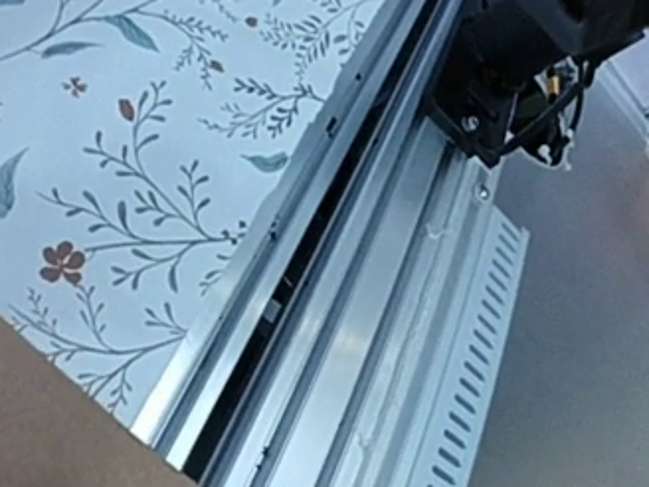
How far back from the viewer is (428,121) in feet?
1.382

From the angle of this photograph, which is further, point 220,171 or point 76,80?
point 220,171

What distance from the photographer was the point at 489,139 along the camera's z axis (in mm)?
444

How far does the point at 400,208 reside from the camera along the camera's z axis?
37.8cm

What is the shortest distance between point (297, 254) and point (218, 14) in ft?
0.444

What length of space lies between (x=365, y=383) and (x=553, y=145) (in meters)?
0.291

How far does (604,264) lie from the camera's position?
50.7 cm

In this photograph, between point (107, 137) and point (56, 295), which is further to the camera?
point (107, 137)

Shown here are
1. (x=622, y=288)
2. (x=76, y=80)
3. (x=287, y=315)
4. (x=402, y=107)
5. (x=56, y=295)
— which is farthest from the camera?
(x=622, y=288)

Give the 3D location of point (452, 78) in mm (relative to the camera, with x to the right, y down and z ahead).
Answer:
(86, -111, 439)

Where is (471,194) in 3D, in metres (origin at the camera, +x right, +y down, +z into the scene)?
(0.094, -0.030, 0.422)

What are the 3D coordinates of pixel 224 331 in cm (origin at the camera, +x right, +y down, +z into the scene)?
(-4.3, 3.8, 28.5)

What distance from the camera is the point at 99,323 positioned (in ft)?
0.823

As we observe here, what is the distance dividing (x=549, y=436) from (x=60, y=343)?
0.297m

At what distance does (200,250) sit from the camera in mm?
291

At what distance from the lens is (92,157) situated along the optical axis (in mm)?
271

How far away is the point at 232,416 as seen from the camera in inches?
10.76

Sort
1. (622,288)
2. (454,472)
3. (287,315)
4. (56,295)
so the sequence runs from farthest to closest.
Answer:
(622,288)
(454,472)
(287,315)
(56,295)

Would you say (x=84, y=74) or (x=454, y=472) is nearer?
(x=84, y=74)

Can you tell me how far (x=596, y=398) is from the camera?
442mm

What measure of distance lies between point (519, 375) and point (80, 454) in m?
0.308

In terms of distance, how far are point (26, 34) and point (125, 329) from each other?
0.136m

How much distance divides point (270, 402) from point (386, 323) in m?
0.084
